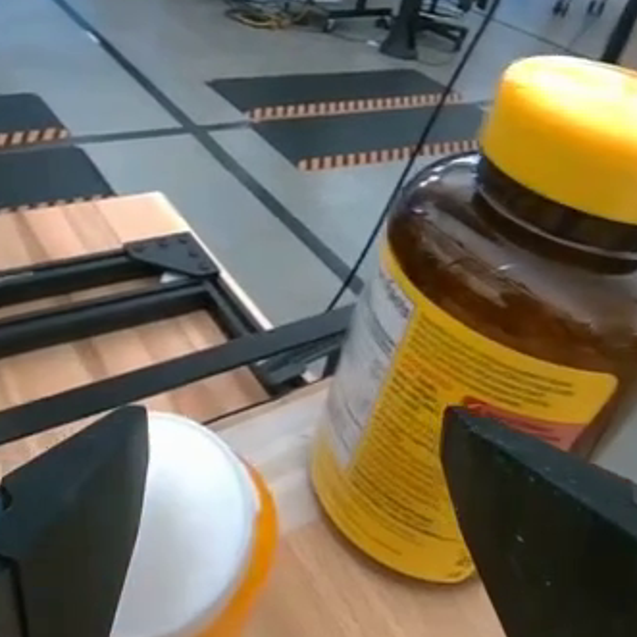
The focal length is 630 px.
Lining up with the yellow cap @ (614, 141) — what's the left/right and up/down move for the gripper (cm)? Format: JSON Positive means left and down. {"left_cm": -5.6, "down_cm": -4.7}
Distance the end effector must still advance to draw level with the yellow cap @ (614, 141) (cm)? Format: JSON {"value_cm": 1.9}
